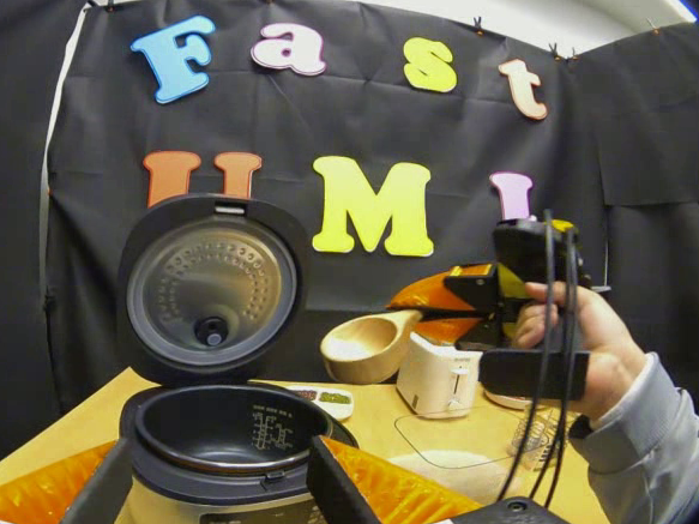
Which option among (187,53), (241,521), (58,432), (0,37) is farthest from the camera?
(187,53)

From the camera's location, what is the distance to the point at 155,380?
386mm

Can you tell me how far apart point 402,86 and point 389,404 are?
3.363ft

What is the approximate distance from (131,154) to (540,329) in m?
1.055

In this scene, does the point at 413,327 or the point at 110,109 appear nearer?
the point at 413,327

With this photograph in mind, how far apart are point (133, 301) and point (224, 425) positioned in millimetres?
217

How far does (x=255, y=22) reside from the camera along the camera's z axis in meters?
0.995

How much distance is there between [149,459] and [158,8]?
140.3 centimetres

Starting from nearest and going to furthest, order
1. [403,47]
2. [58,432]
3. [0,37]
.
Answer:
[58,432] < [0,37] < [403,47]

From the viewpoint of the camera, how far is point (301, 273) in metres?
0.440

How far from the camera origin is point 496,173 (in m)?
1.152

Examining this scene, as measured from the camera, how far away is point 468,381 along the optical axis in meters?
0.706

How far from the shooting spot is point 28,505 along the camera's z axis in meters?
0.057

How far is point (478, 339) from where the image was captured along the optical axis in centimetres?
31.4

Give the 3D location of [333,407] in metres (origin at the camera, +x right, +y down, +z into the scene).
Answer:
(-0.018, 0.329, 0.722)

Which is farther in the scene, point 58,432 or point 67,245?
point 67,245

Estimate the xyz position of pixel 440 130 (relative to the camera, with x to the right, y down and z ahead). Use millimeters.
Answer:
(312, -464, 1129)

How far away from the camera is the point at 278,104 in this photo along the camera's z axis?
1.015m

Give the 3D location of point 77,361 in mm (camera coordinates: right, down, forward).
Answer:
(-743, 321, 833)

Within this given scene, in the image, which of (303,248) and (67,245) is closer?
(303,248)

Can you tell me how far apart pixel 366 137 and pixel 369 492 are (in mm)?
1093

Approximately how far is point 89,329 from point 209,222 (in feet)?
2.548

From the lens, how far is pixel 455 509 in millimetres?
92
